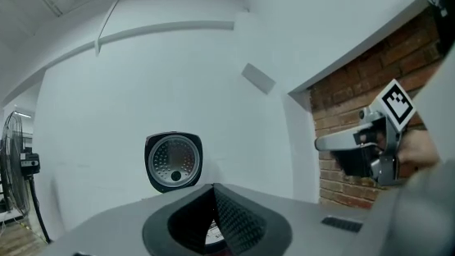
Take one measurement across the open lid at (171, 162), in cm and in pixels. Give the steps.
Actual size ≈ 25.7 cm
Opposite edges: (145, 162), (202, 162)
Size in pixels = 202 - 145 = 57 px
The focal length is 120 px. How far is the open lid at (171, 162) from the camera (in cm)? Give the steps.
Distance = focal length * actual size / size in pixels = 120 * 25.7 / 57 = 54.1 cm
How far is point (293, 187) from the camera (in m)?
0.59
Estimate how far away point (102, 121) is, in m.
0.71
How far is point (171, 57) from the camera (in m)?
0.83
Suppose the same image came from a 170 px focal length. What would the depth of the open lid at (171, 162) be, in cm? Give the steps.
Distance = focal length * actual size / size in pixels = 170 * 25.7 / 57 = 76.6 cm
